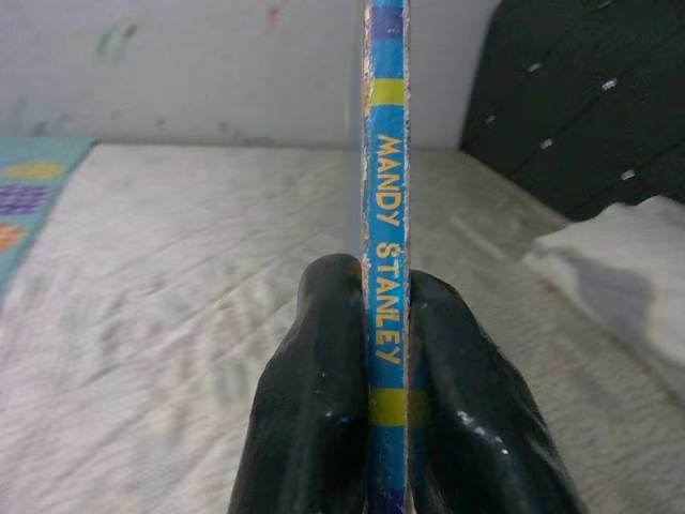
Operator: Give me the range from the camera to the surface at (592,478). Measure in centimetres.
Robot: 52.1cm.
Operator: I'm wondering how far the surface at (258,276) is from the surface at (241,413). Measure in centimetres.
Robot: 29.4cm.
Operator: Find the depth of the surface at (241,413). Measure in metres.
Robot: 0.535m.
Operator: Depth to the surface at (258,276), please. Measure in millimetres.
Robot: 782mm.
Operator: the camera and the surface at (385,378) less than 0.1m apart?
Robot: Yes.
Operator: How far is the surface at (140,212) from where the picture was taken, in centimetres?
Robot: 92.9cm.
